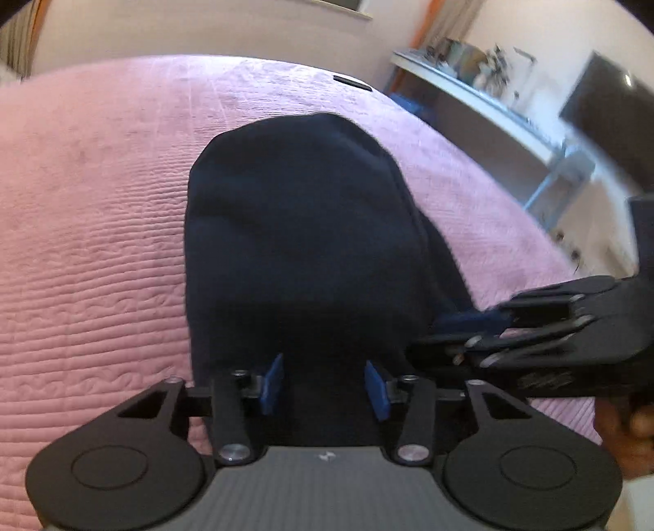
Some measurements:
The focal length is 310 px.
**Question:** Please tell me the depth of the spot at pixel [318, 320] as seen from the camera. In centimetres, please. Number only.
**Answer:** 17.5

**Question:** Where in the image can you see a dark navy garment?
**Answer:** [303, 229]

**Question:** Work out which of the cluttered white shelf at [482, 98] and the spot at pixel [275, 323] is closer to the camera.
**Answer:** spot at pixel [275, 323]

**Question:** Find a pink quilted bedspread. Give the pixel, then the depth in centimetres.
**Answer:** [90, 229], 24.5 centimetres

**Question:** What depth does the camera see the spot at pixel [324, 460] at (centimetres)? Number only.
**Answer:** 6.1

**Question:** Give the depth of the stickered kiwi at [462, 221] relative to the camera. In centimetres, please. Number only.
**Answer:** Stickered kiwi not found

